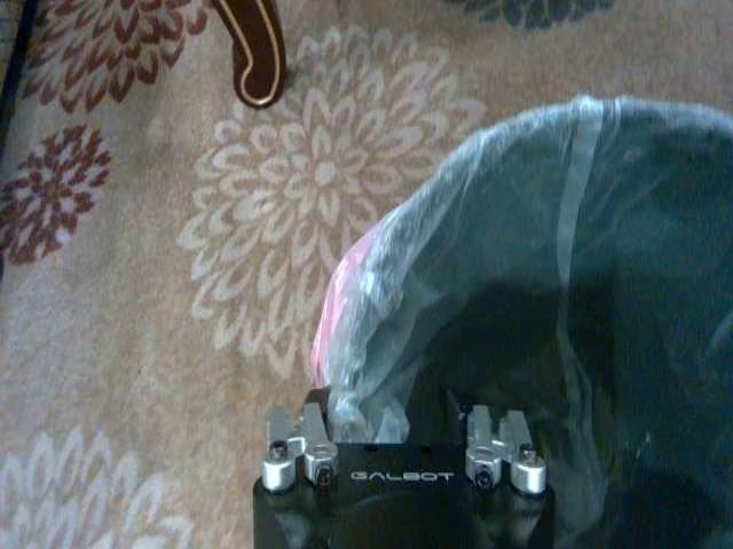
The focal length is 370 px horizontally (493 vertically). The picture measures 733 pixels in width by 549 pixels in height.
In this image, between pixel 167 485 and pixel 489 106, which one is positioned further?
pixel 489 106

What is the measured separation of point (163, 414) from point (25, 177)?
0.489 meters

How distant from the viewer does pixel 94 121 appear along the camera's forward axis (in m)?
0.669

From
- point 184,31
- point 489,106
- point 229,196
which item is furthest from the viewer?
point 184,31

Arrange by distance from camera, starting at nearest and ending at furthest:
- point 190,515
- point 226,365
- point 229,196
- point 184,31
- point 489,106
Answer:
point 190,515 < point 226,365 < point 489,106 < point 229,196 < point 184,31

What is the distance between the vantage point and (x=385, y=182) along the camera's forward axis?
0.488m

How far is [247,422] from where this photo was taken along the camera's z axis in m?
0.421

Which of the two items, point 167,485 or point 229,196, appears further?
point 229,196

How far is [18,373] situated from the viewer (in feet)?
1.685

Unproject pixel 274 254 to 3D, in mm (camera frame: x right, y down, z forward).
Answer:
(-126, -22, 489)

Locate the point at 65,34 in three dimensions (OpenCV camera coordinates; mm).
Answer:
(-642, -382, 783)

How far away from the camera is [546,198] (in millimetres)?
203

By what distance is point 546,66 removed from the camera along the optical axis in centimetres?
49.2

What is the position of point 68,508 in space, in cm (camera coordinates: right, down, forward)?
(-35.2, 20.3, 43.1)

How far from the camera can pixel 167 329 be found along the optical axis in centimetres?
48.5

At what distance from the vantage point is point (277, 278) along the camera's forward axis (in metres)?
0.476

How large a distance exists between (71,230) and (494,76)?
0.666 m

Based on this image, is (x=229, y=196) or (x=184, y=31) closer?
(x=229, y=196)

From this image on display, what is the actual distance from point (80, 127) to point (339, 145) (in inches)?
19.91

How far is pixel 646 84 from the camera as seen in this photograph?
453 mm

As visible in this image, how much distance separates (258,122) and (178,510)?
0.410 metres

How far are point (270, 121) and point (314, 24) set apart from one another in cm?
15.8

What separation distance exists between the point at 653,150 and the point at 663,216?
3.7 cm
